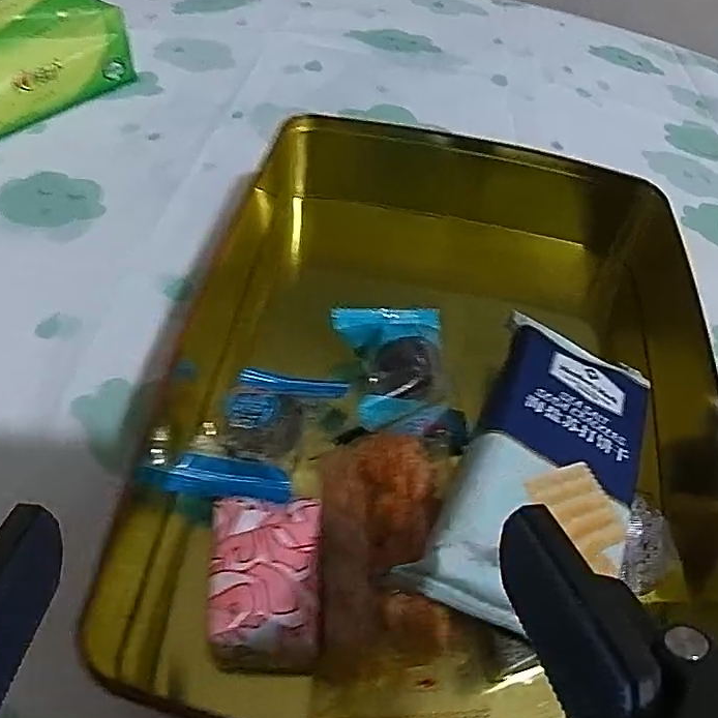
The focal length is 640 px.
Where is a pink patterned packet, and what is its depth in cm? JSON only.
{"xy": [266, 584], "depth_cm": 16.7}
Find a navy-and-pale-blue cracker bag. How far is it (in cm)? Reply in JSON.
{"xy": [530, 457], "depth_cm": 17.0}
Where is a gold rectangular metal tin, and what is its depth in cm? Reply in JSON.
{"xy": [490, 217], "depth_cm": 28.6}
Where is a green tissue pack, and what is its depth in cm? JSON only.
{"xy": [22, 66], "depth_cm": 33.3}
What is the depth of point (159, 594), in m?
0.19
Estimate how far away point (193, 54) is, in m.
0.41
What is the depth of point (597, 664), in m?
0.07
